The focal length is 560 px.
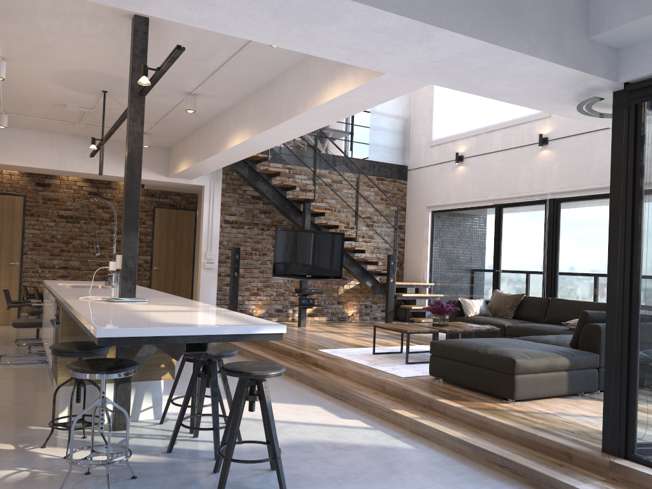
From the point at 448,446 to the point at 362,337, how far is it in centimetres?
410

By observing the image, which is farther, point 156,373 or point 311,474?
point 156,373

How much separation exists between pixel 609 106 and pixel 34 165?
7156 mm

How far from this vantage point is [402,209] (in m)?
10.8

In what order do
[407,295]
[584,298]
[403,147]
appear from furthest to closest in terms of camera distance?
[403,147], [407,295], [584,298]

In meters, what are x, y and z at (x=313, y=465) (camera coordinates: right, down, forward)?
(-0.07, 1.26, 3.35)

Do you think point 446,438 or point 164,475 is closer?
point 164,475

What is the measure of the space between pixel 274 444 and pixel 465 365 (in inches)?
88.5

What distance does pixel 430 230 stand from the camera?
10195 mm

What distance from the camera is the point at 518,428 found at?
361cm

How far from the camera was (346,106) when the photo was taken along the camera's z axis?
436 cm

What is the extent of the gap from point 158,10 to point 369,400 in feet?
10.9

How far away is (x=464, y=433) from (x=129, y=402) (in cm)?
229

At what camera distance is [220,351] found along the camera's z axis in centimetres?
349

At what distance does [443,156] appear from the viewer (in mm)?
9928

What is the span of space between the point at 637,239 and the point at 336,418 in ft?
8.17

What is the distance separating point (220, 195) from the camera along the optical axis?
902cm

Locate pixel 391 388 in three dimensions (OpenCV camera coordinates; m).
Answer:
(0.56, 1.15, 4.80)

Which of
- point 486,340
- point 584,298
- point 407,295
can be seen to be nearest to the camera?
point 486,340

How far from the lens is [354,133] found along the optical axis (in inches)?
408

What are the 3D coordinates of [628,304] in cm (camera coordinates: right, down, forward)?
(166, 28, 310)

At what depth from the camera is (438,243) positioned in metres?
10.0

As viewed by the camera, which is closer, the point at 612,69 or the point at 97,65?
the point at 612,69
